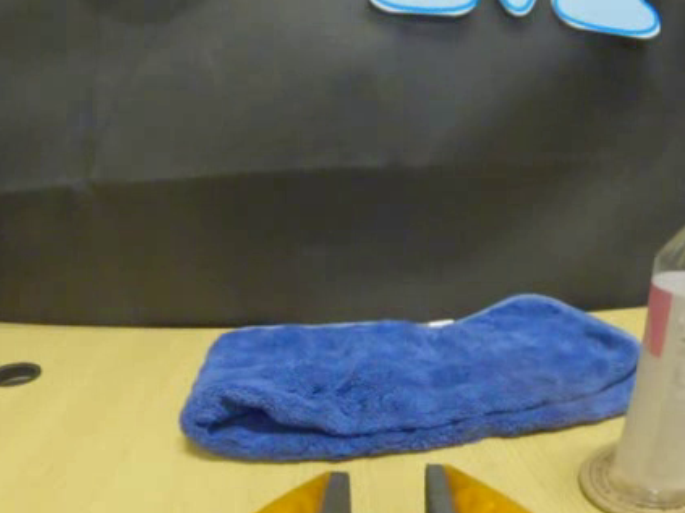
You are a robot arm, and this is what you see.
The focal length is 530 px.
| closest between the spot at pixel (616,502) and the spot at pixel (266,407) | spot at pixel (616,502) |
| lens-to-spot at pixel (340,228) distance (mm) | 556 |
| the spot at pixel (344,206) range from camera (mm) | 550 |
| the spot at pixel (70,5) camera range (mm) | 460 |
| the spot at pixel (120,133) range from camera (mm) | 505 |
| the spot at pixel (562,203) camera distance (mm) | 572 |
